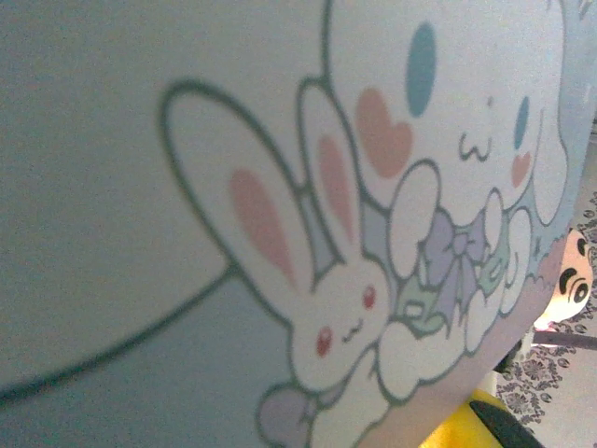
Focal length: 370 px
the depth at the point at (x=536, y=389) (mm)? 567 millimeters
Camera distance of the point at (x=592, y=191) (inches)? 23.8 inches
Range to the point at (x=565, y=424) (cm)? 53.7 centimeters
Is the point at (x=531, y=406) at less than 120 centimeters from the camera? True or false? true
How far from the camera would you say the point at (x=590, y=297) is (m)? 0.569 meters
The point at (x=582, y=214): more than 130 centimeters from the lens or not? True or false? false
